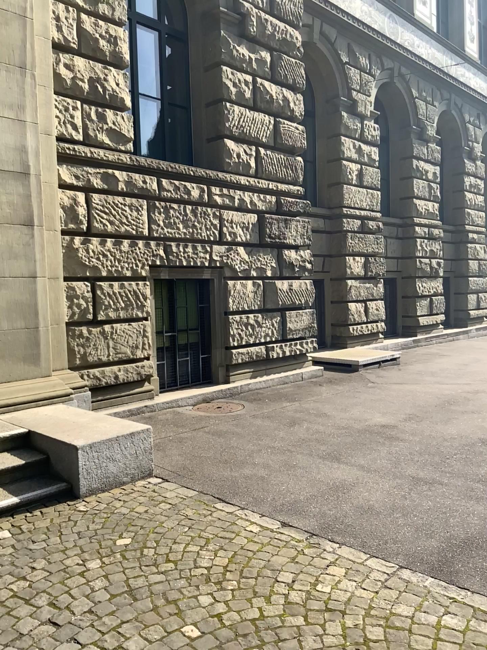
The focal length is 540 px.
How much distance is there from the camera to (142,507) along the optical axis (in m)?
3.77

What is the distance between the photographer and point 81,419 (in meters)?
4.64

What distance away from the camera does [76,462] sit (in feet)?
13.2

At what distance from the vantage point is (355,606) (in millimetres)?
2590

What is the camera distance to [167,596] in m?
2.68

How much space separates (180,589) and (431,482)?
7.27 ft

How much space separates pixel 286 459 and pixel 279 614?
212 cm

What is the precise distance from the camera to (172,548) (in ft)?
10.4

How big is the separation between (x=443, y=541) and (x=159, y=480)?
2.20 m

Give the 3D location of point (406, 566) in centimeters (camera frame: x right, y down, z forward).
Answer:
(89, 135, 295)

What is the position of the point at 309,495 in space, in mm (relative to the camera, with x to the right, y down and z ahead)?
(483, 1277, 3906)

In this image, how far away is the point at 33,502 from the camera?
3.80m

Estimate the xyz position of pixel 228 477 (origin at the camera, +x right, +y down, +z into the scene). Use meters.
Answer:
(-0.11, 1.26, 4.27)

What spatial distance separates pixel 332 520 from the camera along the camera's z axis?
350cm

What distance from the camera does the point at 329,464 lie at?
4.50 m
